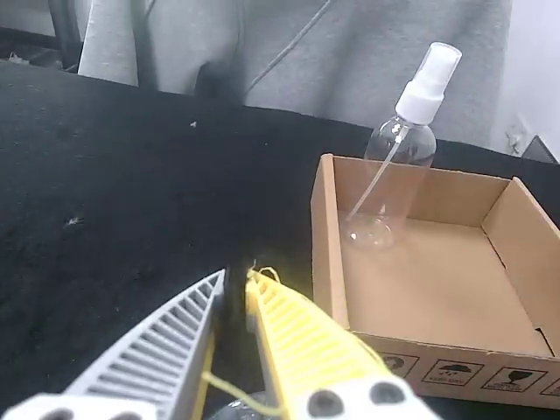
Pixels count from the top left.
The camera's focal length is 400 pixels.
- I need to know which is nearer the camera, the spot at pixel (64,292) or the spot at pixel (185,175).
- The spot at pixel (64,292) sits closer.
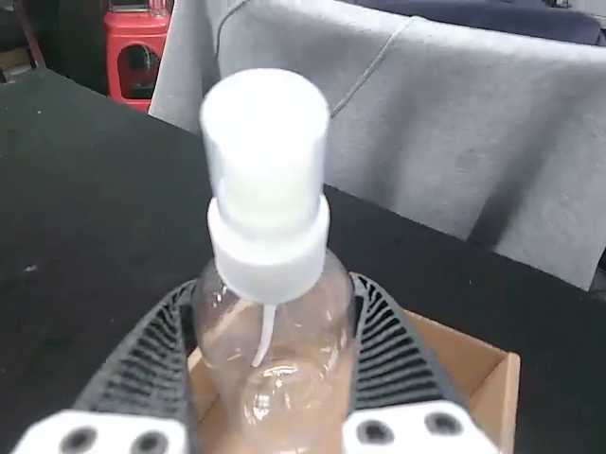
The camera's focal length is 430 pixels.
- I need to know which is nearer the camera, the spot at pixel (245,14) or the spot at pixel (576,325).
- The spot at pixel (576,325) sits closer.
